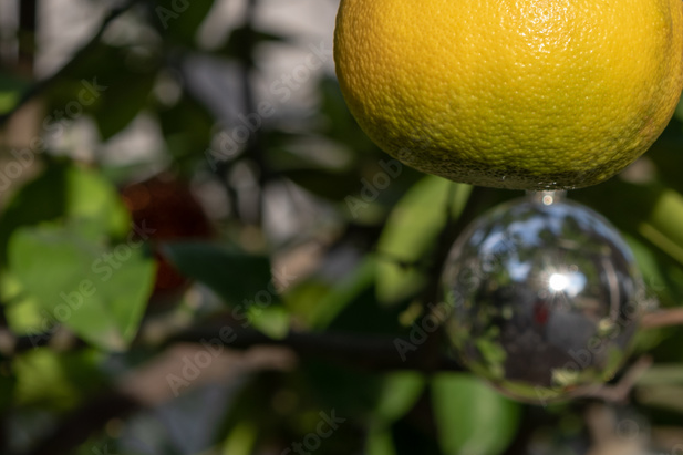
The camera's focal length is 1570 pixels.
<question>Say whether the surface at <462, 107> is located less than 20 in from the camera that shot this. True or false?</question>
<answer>True.</answer>
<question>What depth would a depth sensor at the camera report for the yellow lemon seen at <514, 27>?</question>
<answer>~15.0 in.</answer>
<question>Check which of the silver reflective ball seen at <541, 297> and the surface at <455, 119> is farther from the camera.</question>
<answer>The silver reflective ball seen at <541, 297>.</answer>
